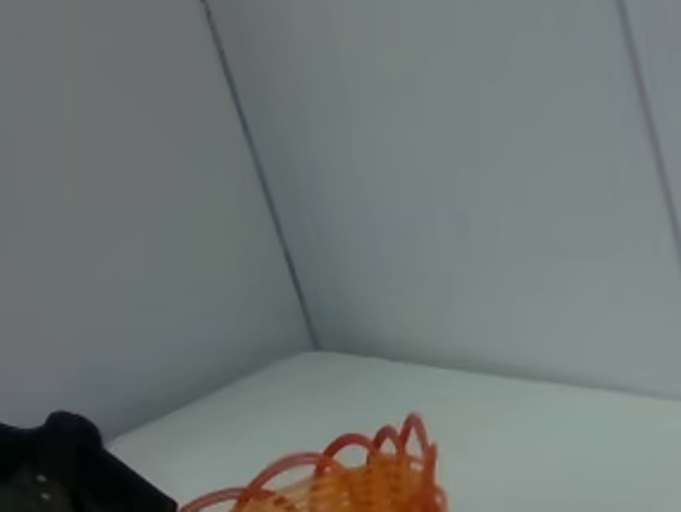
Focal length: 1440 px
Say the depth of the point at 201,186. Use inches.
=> 37 inches.
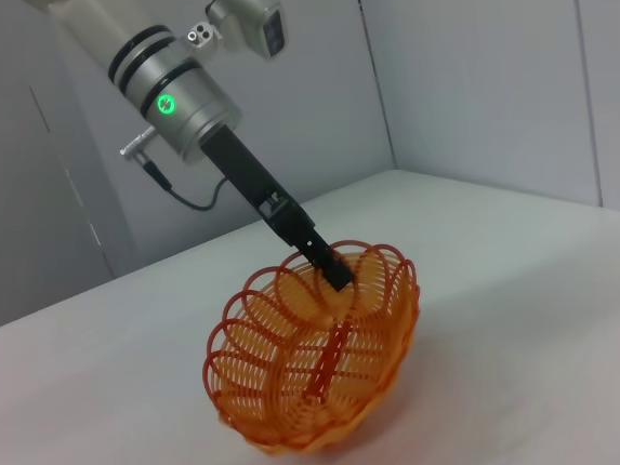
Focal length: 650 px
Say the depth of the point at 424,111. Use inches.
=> 33 inches.
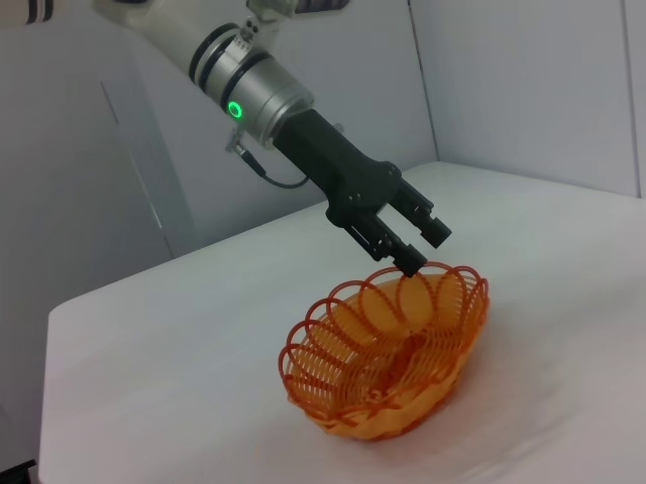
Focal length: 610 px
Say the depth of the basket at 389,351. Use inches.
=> 18 inches.
